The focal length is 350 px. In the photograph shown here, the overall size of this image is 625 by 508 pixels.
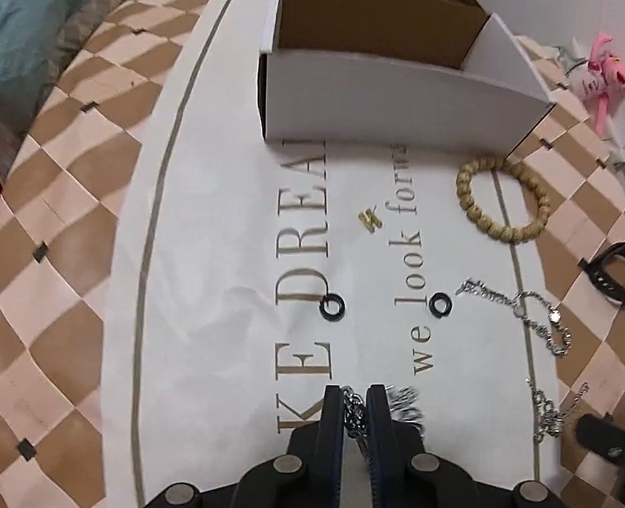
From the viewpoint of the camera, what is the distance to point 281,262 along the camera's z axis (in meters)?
0.186

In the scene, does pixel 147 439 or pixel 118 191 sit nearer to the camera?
pixel 147 439

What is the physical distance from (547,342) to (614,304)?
9.2 centimetres

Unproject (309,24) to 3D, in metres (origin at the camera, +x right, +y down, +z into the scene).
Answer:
(-0.008, -0.188, 0.243)

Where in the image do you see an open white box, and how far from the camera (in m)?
(395, 98), 0.185 m

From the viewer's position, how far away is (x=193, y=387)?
0.156 metres

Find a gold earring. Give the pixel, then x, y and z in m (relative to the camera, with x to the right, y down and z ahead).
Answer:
(371,218), at (0.034, -0.021, 0.201)

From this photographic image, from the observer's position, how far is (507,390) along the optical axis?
168mm

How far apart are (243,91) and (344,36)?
99 mm

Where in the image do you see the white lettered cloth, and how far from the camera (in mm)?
(234, 257), 185 mm

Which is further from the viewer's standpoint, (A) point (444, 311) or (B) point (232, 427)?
(A) point (444, 311)

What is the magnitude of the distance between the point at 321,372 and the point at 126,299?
111mm

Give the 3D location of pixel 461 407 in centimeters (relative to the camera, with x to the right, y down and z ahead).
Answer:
(7.9, 8.1, 16.2)

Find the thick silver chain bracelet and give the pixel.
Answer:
(406, 407)

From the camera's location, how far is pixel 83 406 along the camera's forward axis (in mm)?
145

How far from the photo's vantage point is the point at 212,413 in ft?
0.499

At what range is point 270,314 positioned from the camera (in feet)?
0.571

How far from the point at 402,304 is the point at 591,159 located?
273 mm

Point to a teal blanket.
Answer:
(17, 11)

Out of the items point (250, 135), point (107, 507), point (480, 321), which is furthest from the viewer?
point (250, 135)

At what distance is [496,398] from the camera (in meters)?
0.165

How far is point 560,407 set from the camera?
165 mm

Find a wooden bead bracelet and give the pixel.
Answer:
(497, 232)
